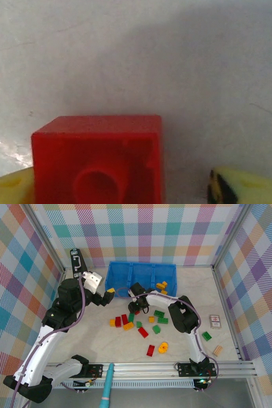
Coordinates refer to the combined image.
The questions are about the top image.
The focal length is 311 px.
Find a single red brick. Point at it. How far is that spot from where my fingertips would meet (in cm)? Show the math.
Where the fingertips would meet: at (129, 183), depth: about 9.3 cm
Single red brick: at (98, 179), depth: about 7.5 cm
Forward = object depth - fingertip depth = 7.5 - 9.3 = -1.8 cm
Right of the fingertips: about -0.8 cm
Down from the fingertips: about -0.8 cm
Total distance = sqrt(forward^2 + right^2 + down^2) = sqrt((-1.8)^2 + (-0.8)^2 + (-0.8)^2) = 2.1 cm
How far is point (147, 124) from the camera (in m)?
0.082
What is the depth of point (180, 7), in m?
0.091
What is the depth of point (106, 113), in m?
0.097
